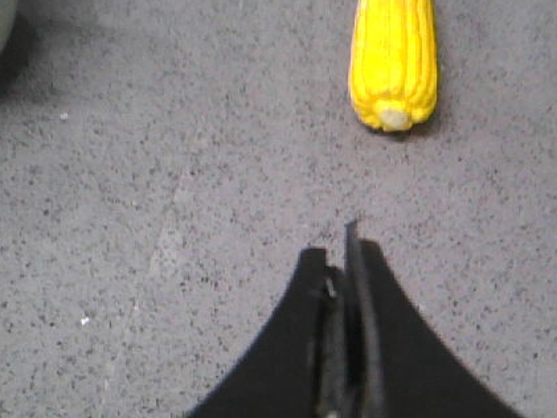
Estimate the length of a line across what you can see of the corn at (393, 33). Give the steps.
Physical size ≈ 4.8 cm
Opposite edges: (353, 33), (433, 33)
Size in pixels = 433 - 353 = 80 px
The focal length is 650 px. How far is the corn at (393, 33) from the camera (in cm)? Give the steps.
Depth = focal length × physical size / size in pixels = 650 × 4.8 / 80 = 39.0 cm
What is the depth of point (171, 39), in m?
0.44
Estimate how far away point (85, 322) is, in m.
0.30
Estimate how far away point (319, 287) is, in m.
0.10
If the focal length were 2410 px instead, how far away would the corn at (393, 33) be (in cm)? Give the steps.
Depth = focal length × physical size / size in pixels = 2410 × 4.8 / 80 = 144.6 cm
